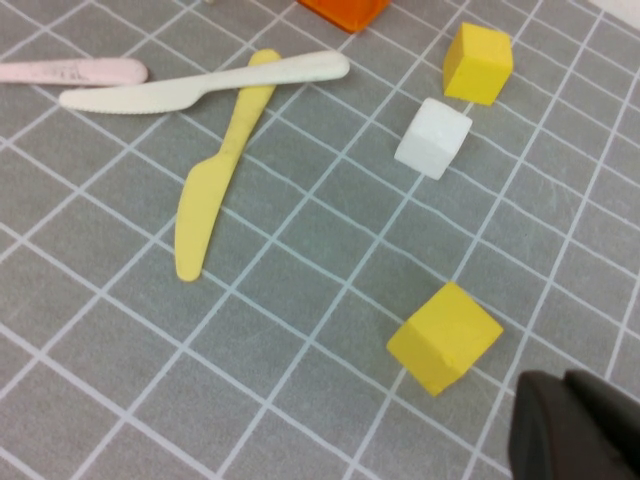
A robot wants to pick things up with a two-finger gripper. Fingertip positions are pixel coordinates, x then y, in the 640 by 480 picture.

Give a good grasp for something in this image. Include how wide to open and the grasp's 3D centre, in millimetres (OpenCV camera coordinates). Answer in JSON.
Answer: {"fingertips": [[431, 64], [508, 84]], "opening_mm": 57, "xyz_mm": [106, -125, 424]}

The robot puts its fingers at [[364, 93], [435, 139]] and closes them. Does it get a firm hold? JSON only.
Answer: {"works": false, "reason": "finger_hits_object"}

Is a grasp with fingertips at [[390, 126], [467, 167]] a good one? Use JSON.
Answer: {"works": true}

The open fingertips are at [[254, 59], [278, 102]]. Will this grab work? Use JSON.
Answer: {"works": true}

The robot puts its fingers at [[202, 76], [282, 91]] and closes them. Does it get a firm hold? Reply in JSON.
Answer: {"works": false, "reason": "slips"}

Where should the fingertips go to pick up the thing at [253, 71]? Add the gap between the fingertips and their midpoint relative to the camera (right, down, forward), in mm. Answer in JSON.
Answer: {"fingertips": [[238, 63], [258, 104]], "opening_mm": 35, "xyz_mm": [-44, -107, 380]}

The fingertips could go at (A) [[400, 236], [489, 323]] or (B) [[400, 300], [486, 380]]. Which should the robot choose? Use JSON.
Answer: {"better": "B", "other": "misses"}

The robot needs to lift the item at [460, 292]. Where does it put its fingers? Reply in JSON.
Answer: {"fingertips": [[368, 333], [499, 361]]}

